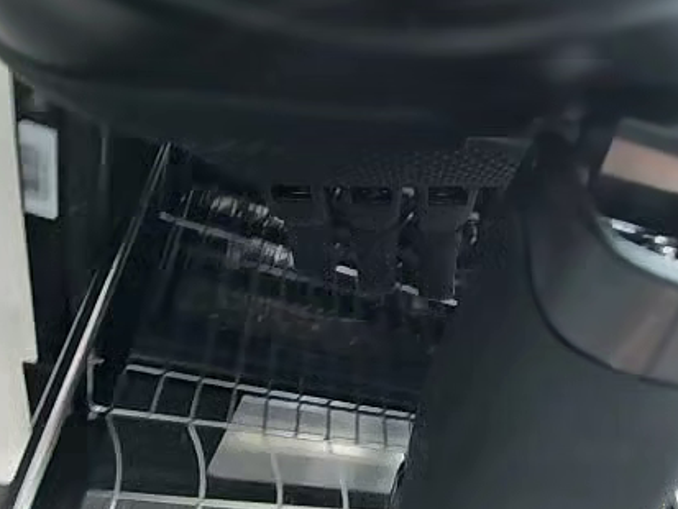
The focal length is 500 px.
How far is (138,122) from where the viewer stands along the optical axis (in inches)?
2.82

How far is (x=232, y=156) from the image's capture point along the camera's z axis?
7.9 cm

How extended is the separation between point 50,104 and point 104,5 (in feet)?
0.802

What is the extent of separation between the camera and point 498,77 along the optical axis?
2.43 inches

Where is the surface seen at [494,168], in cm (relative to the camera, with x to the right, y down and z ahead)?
(2.5, -1.4, 7.7)

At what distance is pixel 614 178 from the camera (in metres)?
0.058

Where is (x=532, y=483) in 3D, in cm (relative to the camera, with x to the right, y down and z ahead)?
(2.8, 3.3, 6.8)

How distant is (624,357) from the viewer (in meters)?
0.055

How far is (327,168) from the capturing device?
0.085 m

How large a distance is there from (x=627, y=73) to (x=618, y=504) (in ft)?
0.192

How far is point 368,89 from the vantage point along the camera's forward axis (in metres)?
0.065

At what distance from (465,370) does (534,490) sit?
0.020m

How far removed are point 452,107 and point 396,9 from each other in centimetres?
1.5

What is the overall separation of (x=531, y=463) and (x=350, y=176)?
0.054m

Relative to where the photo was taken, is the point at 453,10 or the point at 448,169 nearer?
the point at 453,10

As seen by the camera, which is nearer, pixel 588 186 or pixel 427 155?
pixel 588 186

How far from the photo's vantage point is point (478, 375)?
2.78 inches

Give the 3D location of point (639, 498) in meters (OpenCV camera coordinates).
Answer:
(0.042, 0.034, 0.064)

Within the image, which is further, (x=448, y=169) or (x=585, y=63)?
(x=448, y=169)

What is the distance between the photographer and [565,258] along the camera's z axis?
0.057 metres
